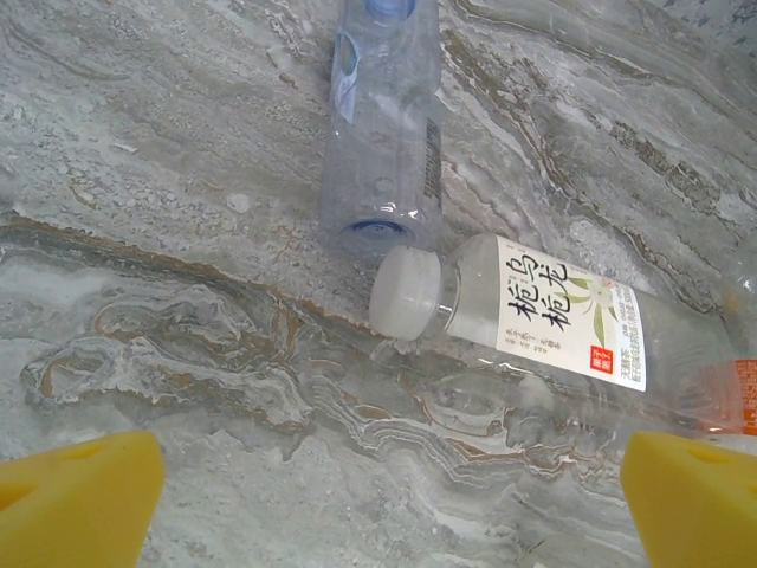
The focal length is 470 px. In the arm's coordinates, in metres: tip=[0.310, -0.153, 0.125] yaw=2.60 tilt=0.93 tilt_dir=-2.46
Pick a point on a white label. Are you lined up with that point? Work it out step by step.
White label: at (569, 318)
Going straight down, the gripper lands at: (279, 473)
Error right in the image ≈ 0.112 m
Error up in the image ≈ 0.064 m
Image right, in the arm's axes = (cos(yaw), sin(yaw)) = (cos(2.60), sin(2.60)) = (-0.857, 0.516)
Image up, in the arm's axes = (-sin(yaw), cos(yaw)) = (-0.516, -0.857)
Move = error right * image right + error up * image up = 0.112 * (-0.857, 0.516) + 0.064 * (-0.516, -0.857) = (-0.129, 0.003) m
Target = tip + move = (0.310, -0.153) + (-0.129, 0.003) = (0.181, -0.150) m
Distance to move = sqrt((-0.129)^2 + 0.003^2) = 0.129 m
Lined up (within 0.02 m)? 0.129 >= 0.02, so no
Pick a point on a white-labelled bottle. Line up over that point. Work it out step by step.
White-labelled bottle: at (382, 168)
Going straight down, the gripper lands at: (279, 473)
Error right in the image ≈ 0.022 m
Error up in the image ≈ 0.117 m
Image right, in the arm's axes = (cos(yaw), sin(yaw)) = (cos(2.60), sin(2.60)) = (-0.857, 0.516)
Image up, in the arm's axes = (-sin(yaw), cos(yaw)) = (-0.516, -0.857)
Move = error right * image right + error up * image up = 0.022 * (-0.857, 0.516) + 0.117 * (-0.516, -0.857) = (-0.079, -0.089) m
Target = tip + move = (0.310, -0.153) + (-0.079, -0.089) = (0.231, -0.242) m
Distance to move = sqrt((-0.079)^2 + (-0.089)^2) = 0.119 m
Lined up before moving (within 0.02 m)? 0.119 >= 0.02, so no
